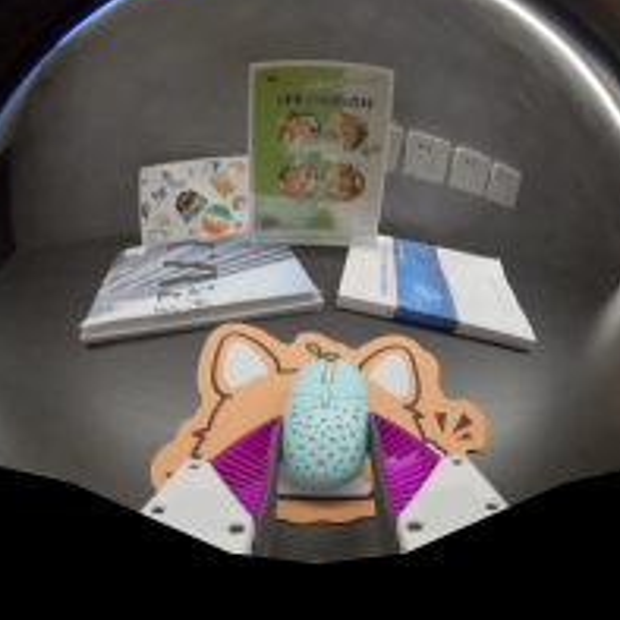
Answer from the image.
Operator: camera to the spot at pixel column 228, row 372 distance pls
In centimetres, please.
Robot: 23.8 centimeters
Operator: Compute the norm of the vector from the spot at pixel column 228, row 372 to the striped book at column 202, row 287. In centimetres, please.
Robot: 13.5 centimeters
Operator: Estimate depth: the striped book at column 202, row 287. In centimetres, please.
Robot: 32.5 centimeters
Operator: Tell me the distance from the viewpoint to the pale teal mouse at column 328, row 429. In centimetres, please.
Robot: 13.6 centimeters
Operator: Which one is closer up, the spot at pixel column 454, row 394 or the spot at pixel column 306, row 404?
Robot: The spot at pixel column 306, row 404
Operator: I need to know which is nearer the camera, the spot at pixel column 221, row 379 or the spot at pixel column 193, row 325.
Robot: The spot at pixel column 221, row 379
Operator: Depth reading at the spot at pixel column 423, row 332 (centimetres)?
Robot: 31.7 centimeters
